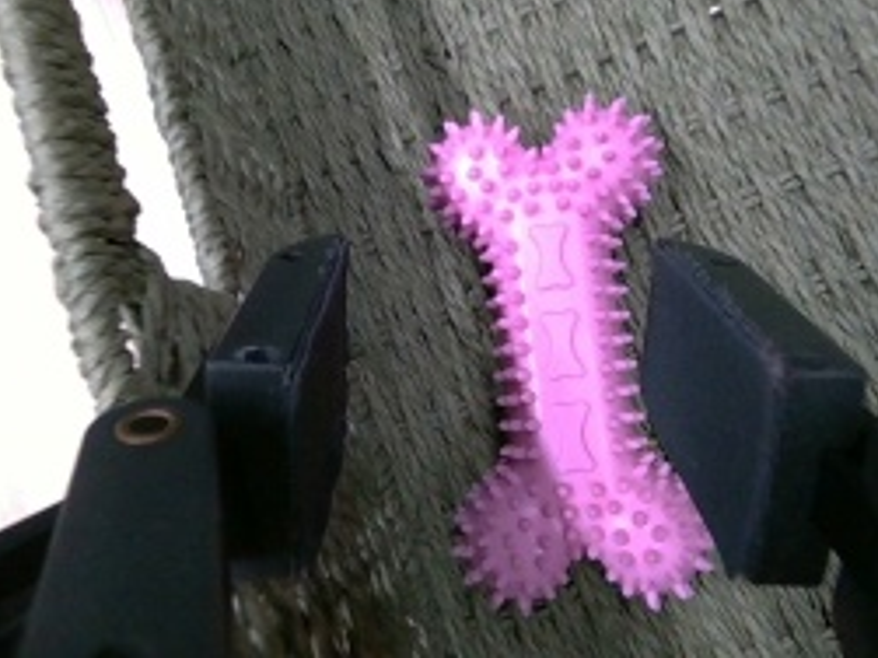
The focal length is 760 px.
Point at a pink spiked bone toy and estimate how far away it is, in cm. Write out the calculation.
Pixel: (578, 491)
Opposite edges: (534, 148), (583, 555)
Span in pixels = √((583 − 534)² + (555 − 148)²) = 410 px
Actual span ≈ 9.4 cm
Depth = focal length × actual span / span in pixels = 760 × 9.4 / 410 = 17.4 cm
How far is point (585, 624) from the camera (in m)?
0.19
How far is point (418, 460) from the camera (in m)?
0.20
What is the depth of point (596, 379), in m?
0.17
